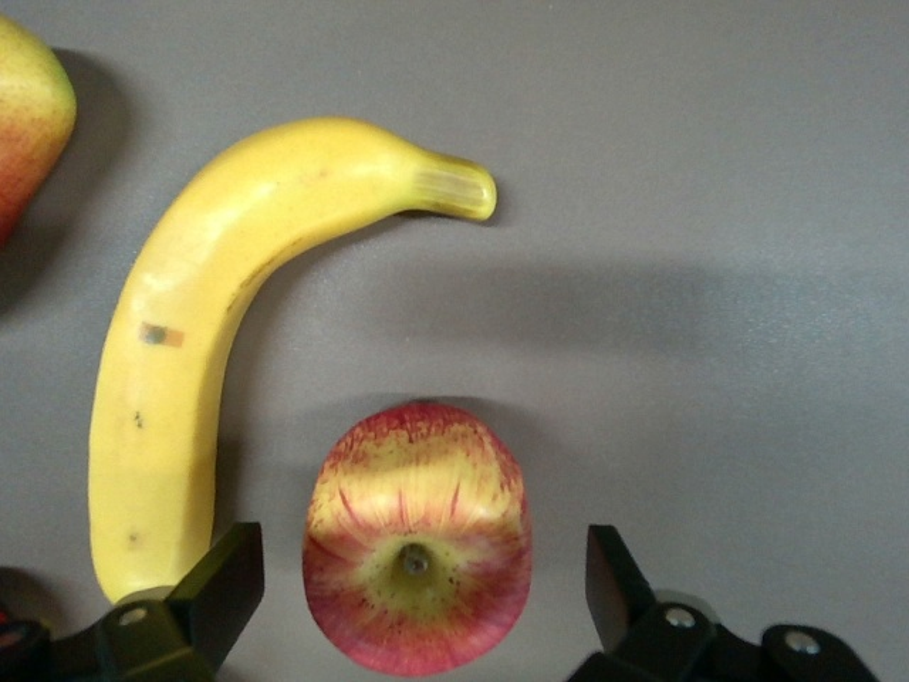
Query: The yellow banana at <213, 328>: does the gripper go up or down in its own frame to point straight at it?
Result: up
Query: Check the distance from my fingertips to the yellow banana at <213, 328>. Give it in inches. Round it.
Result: 4 inches
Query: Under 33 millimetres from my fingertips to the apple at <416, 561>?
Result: yes
